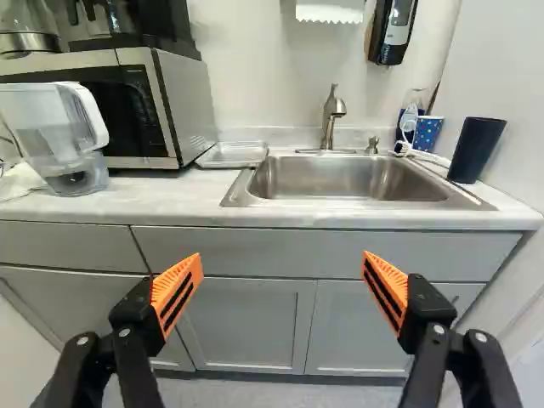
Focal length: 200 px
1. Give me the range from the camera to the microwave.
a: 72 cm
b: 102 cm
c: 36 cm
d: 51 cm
d: 51 cm
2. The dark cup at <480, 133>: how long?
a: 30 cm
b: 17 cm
b: 17 cm
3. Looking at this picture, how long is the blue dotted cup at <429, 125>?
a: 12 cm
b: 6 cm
a: 12 cm
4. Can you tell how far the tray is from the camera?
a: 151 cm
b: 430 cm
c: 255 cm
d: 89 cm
d: 89 cm
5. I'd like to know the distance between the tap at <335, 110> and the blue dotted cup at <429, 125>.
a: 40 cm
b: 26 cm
a: 40 cm
